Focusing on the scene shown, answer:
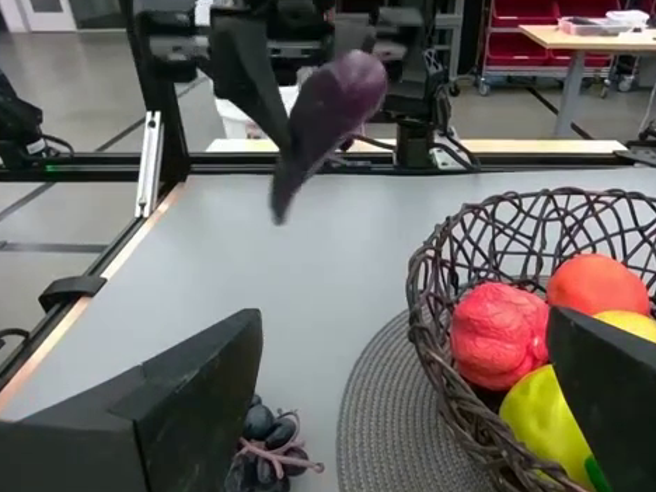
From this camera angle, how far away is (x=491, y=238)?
41.1cm

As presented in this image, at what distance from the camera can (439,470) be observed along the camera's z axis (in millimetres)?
288

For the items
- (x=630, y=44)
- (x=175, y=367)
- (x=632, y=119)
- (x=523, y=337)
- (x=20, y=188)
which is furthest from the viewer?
(x=632, y=119)

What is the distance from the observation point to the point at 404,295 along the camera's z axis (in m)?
0.44

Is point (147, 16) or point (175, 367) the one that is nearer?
point (175, 367)

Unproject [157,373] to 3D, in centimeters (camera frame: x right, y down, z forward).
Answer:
(-2.6, 2.0, 7.3)

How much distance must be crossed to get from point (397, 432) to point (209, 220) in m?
0.36

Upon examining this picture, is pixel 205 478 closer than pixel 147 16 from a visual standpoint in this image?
Yes

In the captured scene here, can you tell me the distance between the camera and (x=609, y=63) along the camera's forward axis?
3.38m

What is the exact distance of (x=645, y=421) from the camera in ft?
0.23

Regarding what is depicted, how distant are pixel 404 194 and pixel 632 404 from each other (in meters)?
0.54

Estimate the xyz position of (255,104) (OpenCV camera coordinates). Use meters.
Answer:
(-0.041, -0.083, 0.267)

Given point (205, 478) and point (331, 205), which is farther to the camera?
point (331, 205)

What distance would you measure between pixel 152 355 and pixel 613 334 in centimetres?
37.6

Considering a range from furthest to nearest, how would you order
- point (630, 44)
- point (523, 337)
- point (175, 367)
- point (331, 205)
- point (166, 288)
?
point (630, 44) → point (331, 205) → point (166, 288) → point (523, 337) → point (175, 367)

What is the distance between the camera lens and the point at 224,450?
0.09 m

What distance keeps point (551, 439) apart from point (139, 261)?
0.43 m

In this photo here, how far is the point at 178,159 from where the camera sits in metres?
0.67

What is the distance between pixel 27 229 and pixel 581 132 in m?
3.29

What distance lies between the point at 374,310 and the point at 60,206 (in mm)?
2428

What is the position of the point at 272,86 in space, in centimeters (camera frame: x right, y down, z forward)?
(-3.1, -9.2, 26.2)

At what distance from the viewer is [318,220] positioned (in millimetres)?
562

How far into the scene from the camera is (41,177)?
2.331 ft
